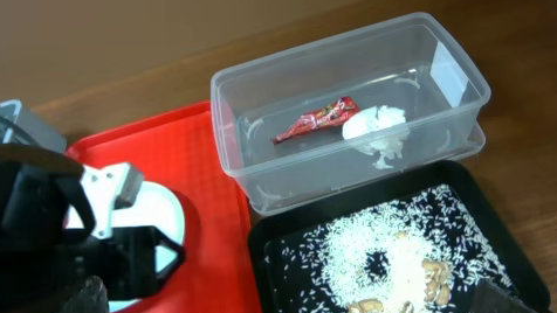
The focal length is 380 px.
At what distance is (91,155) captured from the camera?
63.2cm

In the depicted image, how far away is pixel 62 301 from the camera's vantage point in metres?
0.078

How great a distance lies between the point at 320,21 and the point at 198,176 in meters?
0.378

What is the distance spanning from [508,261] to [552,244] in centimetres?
5.7

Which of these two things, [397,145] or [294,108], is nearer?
[397,145]

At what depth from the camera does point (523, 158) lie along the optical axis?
1.522ft

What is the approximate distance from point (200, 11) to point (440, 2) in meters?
0.430

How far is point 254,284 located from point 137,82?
47.2 cm

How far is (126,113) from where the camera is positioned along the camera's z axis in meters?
0.679

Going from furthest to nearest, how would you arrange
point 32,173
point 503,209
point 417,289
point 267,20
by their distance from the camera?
1. point 267,20
2. point 503,209
3. point 417,289
4. point 32,173

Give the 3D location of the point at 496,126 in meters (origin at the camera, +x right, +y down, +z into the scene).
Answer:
(0.293, -0.040, 0.498)

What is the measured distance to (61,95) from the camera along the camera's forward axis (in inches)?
29.72

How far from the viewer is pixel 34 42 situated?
663 millimetres

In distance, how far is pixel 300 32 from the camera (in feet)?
2.326

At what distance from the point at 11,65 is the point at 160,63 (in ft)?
0.846

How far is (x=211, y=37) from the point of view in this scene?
28.49 inches

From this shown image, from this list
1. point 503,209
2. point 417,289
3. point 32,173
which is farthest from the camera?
point 503,209

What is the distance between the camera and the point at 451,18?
64.2 cm

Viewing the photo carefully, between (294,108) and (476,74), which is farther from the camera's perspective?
(294,108)

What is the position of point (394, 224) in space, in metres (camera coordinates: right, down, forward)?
(0.139, 0.082, 0.450)

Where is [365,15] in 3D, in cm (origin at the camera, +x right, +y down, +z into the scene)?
(16.1, -26.0, 69.6)

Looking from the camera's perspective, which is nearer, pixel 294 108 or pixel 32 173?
pixel 32 173

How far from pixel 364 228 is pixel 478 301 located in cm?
37.3
